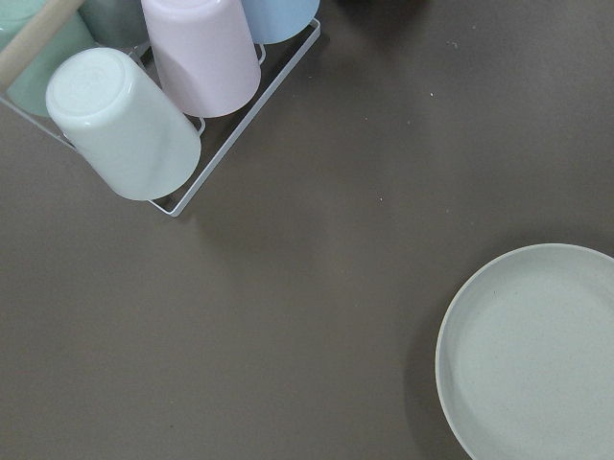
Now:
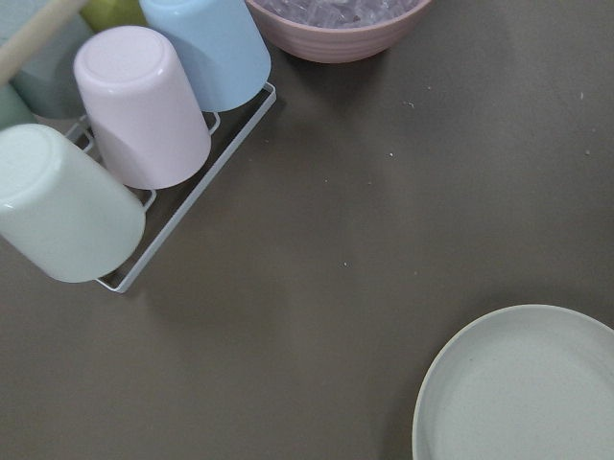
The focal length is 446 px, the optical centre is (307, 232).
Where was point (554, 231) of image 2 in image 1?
[586, 176]
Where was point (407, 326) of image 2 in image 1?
[435, 259]
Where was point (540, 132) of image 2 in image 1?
[583, 77]
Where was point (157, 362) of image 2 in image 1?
[205, 279]
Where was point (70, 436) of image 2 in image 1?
[128, 338]
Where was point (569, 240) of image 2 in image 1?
[600, 185]
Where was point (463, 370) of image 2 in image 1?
[486, 301]
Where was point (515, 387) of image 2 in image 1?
[533, 319]
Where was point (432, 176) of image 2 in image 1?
[470, 117]
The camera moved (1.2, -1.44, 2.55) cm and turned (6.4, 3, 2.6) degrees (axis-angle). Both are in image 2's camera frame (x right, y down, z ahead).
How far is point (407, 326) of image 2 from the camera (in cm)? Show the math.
Match in image 1: (435, 259)
Lens distortion: small
Without the rotation = (435, 259) rotated by (-6.4, -3, -2.6) degrees = (414, 303)
Shift in y = 303 - 326 = -23 px
Pixels from centre = 303 - 232 = 71 px
Depth = (focal length * move down - pixels from centre * move ahead) / shift = (446 * (-1.44) - 71 * 2.55) / (-23) = (-642.24 - 181.05) / (-23) = -823.29 / (-23) = 35.8 cm
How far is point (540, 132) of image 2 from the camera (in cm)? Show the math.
Match in image 1: (583, 77)
Lens distortion: small
Without the rotation = (583, 77) rotated by (-6.4, -3, -2.6) degrees = (538, 124)
Shift in y = 124 - 132 = -8 px, too small to triangulate
Depth ~ 41.5 cm
